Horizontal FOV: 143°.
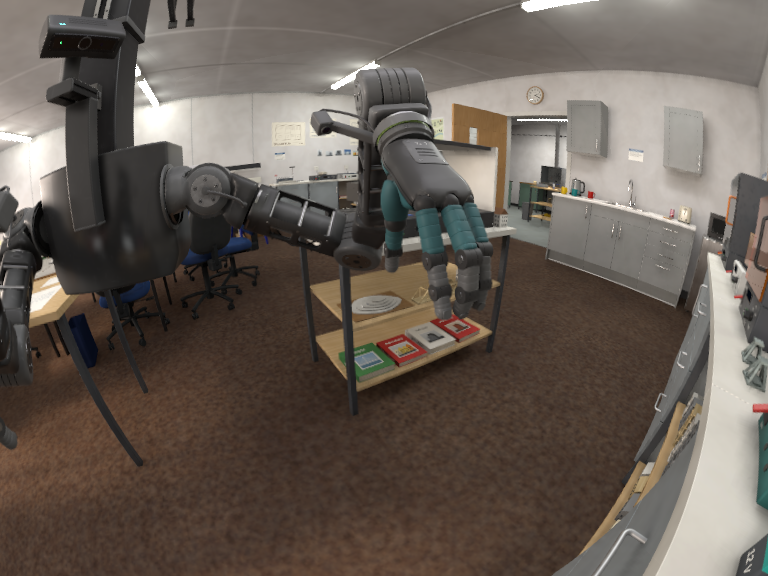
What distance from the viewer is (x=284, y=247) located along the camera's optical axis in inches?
167.45

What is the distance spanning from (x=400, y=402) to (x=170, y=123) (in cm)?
595.4

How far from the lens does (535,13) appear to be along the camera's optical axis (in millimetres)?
1799

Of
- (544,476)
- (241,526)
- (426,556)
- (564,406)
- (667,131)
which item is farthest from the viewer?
(667,131)

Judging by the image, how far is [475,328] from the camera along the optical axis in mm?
1767

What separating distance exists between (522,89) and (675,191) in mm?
2778

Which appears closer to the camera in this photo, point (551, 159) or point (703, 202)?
point (703, 202)

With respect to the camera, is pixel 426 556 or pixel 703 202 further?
pixel 703 202

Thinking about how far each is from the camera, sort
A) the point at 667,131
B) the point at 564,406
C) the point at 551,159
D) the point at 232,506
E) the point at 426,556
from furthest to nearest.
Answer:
the point at 551,159
the point at 667,131
the point at 564,406
the point at 232,506
the point at 426,556

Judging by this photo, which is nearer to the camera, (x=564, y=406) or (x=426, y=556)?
(x=426, y=556)

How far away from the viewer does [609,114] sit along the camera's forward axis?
9.244 ft

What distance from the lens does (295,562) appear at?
0.69 meters

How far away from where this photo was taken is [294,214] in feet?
1.83

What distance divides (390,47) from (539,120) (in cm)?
607.4

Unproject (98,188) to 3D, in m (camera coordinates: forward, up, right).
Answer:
(0.361, 0.179, -0.513)

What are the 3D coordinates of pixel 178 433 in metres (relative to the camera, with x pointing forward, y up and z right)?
(1.145, -0.709, -1.001)

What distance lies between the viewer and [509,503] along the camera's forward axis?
89.1 centimetres

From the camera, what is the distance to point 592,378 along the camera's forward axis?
151.5 cm

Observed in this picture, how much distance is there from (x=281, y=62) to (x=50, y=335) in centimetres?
431.1

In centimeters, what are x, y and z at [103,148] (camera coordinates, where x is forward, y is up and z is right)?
(36.8, 26.6, -53.6)

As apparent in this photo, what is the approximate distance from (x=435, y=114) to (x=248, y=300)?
5276mm

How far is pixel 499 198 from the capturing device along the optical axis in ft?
15.30

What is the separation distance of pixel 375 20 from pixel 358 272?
2.78 metres
